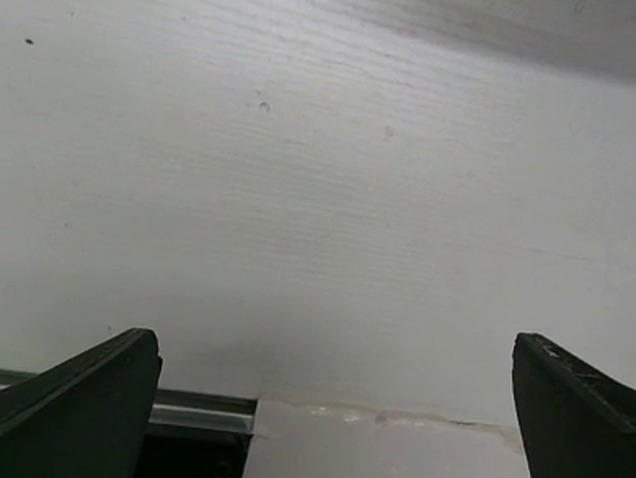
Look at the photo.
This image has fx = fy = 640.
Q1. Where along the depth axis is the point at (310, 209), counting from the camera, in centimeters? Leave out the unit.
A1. 28.4

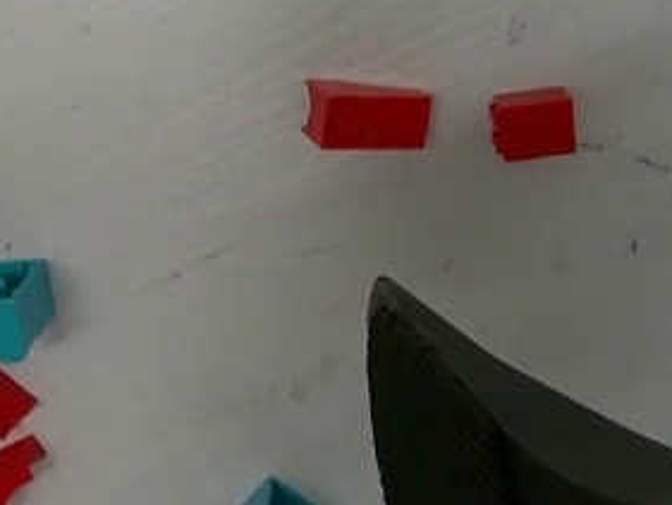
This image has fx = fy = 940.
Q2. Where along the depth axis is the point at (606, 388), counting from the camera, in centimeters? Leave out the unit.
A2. 31.3

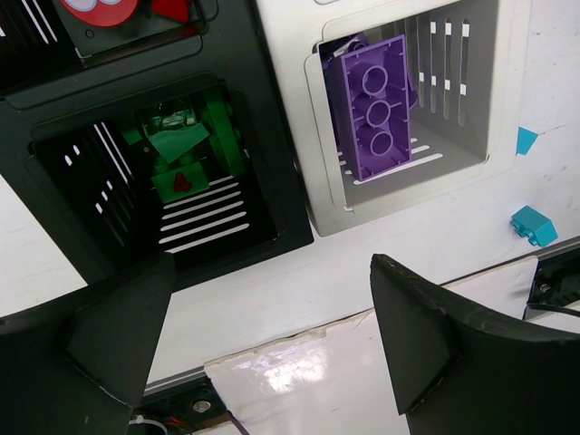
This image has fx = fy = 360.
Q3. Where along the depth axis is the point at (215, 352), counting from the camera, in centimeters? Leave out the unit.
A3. 39.3

